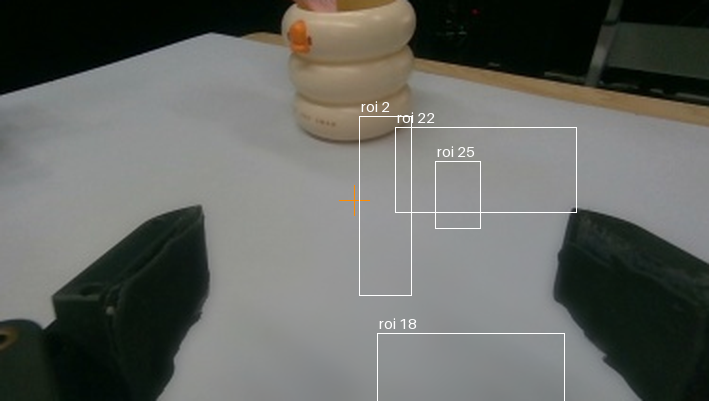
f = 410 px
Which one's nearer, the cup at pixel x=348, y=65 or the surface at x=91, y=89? The cup at pixel x=348, y=65.
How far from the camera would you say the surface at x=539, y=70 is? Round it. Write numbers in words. Sixty-five inches.
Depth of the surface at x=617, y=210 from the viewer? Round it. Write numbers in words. Ten inches.
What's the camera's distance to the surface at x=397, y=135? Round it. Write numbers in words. Fourteen inches.
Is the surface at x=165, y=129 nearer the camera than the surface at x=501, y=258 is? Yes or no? No.
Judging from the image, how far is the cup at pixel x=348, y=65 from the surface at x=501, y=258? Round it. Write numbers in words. Seven inches.
